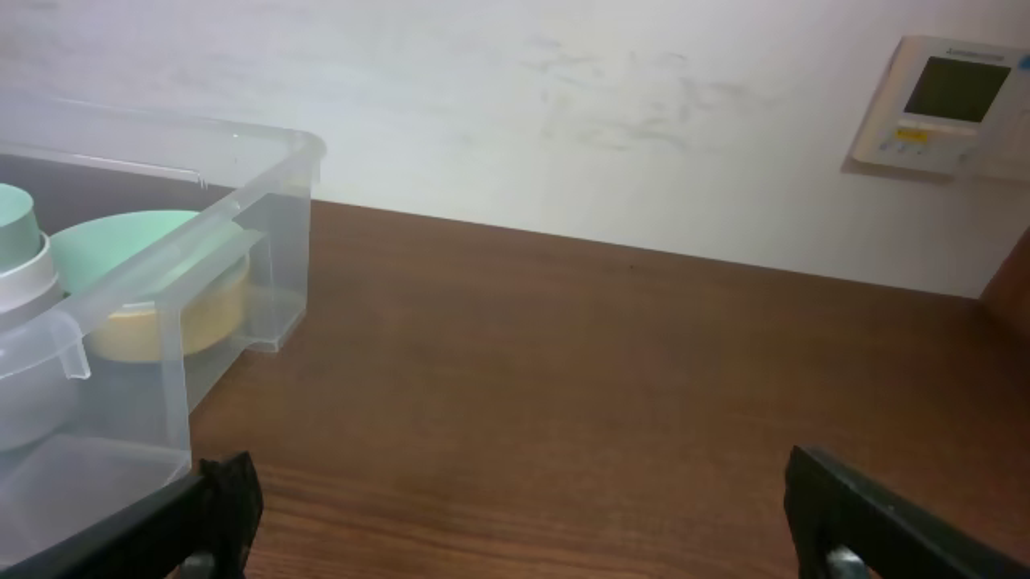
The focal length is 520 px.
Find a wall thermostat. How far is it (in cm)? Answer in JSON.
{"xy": [942, 105], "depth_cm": 51.8}
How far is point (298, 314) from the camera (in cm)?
40.5
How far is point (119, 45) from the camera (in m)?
0.558
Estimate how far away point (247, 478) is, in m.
0.095
